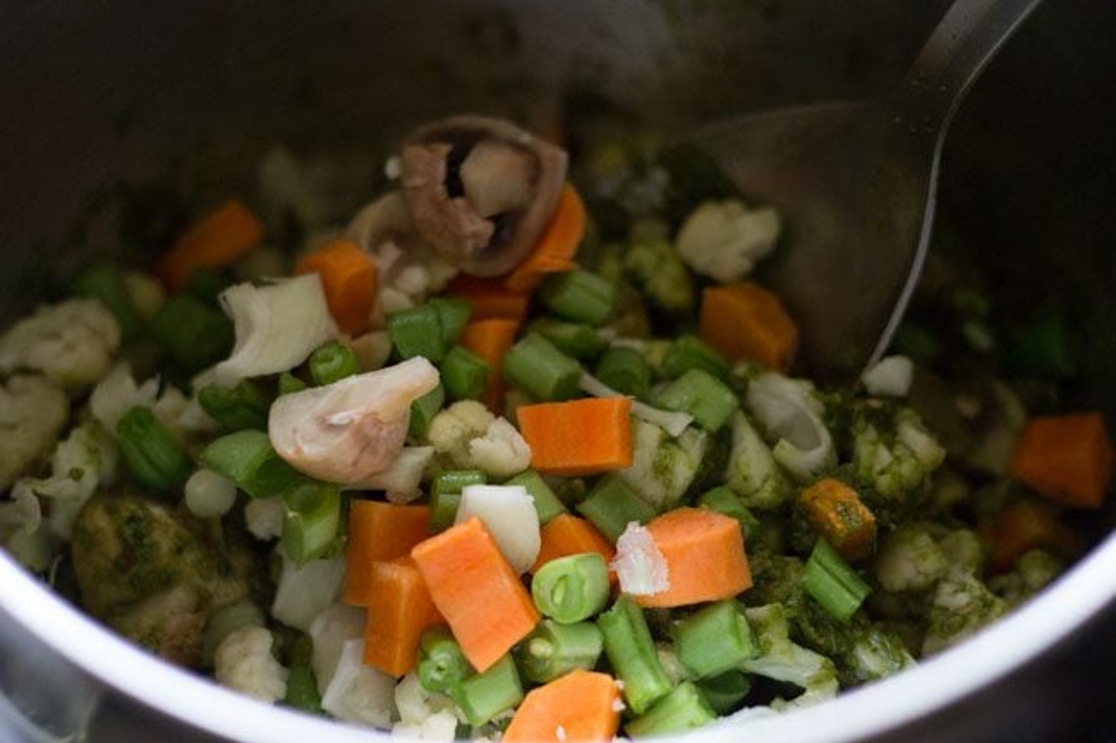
Lengthwise, the mushroom slice at pixel (349, 422) comes in at around 3.3 cm.
Lengthwise, the diced carrot at pixel (476, 591) comes in at around 2.5 cm.
The green bean piece at pixel (634, 654) is approximately 0.9 cm in width.
A grasp on the diced carrot at pixel (476, 591) requires a jaw opening of about 1.6 cm.
The span of the cauliflower floret at pixel (727, 239) from edge to edge is 2.3 cm.
The vector from the brown mushroom cap at pixel (481, 191) to the diced carrot at pixel (476, 591) has a length of 9.9 cm.
